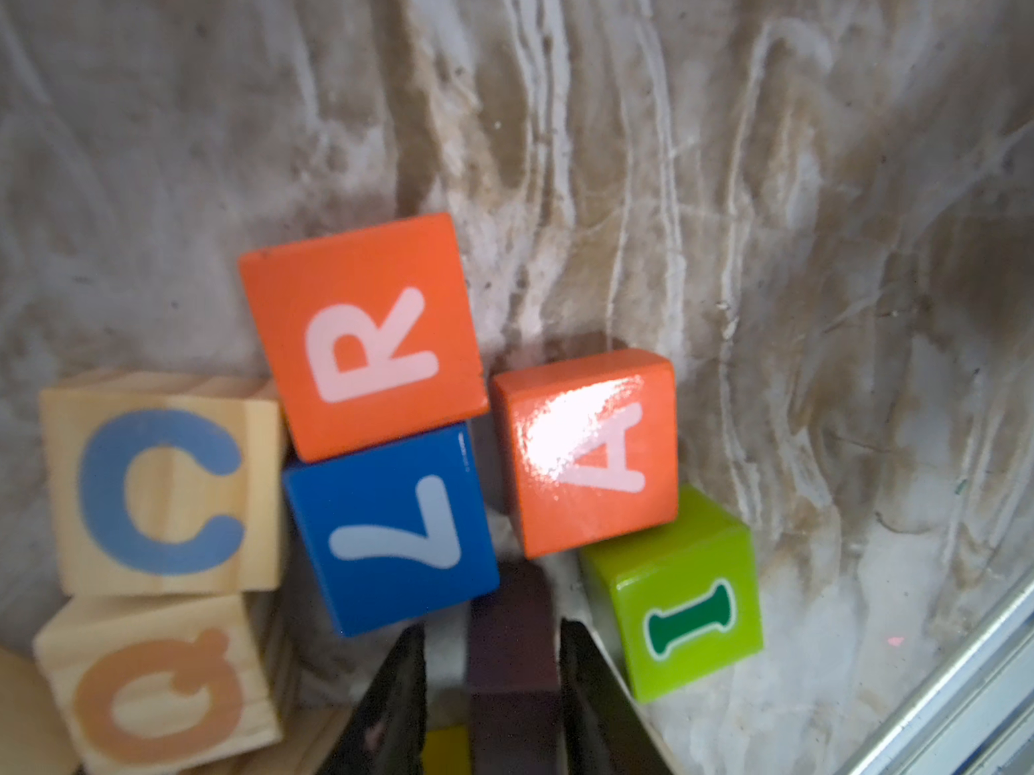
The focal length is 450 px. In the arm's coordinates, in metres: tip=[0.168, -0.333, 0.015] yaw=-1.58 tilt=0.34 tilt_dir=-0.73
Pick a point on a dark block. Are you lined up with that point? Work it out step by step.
Dark block: at (513, 720)
Where the gripper would land: (495, 645)
Offset right in the picture ~ -0.001 m
Offset up in the picture ~ 0.004 m
Picture right, in the arm's axes = (cos(yaw), sin(yaw)) = (cos(-1.58), sin(-1.58)) = (-0.009, -1.000)
Picture up, in the arm's axes = (-sin(yaw), cos(yaw)) = (1.000, -0.009)
Move = offset right * picture right + offset up * picture up = -0.001 * (-0.009, -1.000) + 0.004 * (1.000, -0.009) = (0.004, 0.001) m
Goal = tip + move = (0.168, -0.333) + (0.004, 0.001) = (0.172, -0.332) m
Distance to move = sqrt(0.004**2 + 0.001**2) = 0.004 m
Lined up (within 0.02 m)? 0.004 < 0.02, so yes
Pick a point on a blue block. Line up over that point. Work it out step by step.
Blue block: at (390, 505)
Where the gripper would land: (495, 645)
Offset right in the picture ~ -0.019 m
Offset up in the picture ~ 0.038 m
Picture right, in the arm's axes = (cos(yaw), sin(yaw)) = (cos(-1.58), sin(-1.58)) = (-0.009, -1.000)
Picture up, in the arm's axes = (-sin(yaw), cos(yaw)) = (1.000, -0.009)
Move = offset right * picture right + offset up * picture up = -0.019 * (-0.009, -1.000) + 0.038 * (1.000, -0.009) = (0.038, 0.019) m
Goal = tip + move = (0.168, -0.333) + (0.038, 0.019) = (0.206, -0.314) m
Distance to move = sqrt(0.038**2 + 0.019**2) = 0.042 m
Lined up before the move (within 0.02 m)? 0.042 >= 0.02, so no
